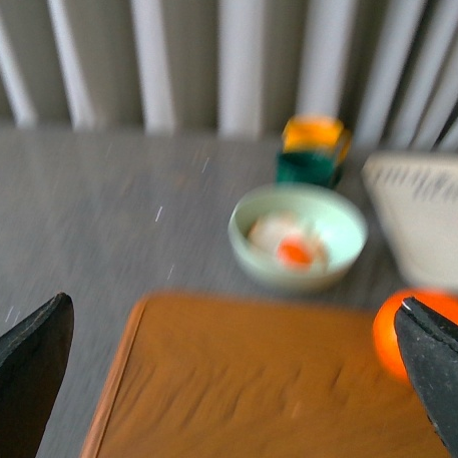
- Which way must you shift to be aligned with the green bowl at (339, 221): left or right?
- right
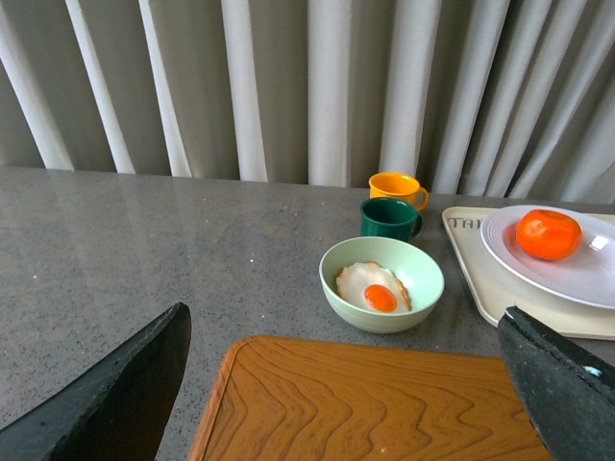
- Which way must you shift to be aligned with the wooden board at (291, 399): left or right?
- left
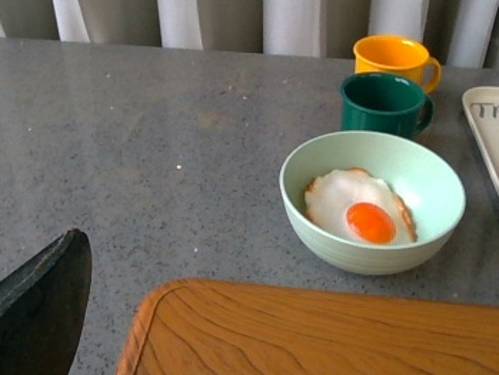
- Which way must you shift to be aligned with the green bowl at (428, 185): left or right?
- right
